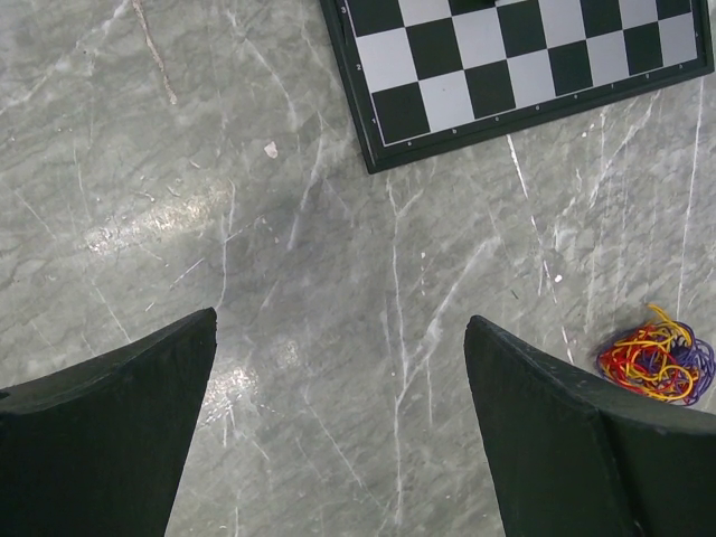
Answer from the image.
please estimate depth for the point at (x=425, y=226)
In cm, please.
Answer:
Around 33.5 cm.
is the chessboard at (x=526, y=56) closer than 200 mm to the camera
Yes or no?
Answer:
no
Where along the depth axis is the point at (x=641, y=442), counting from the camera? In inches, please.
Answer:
The camera is 2.2 in from the point at (x=641, y=442).
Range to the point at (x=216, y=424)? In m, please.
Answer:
The depth is 0.311 m.
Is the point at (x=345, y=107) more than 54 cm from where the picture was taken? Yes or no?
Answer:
no
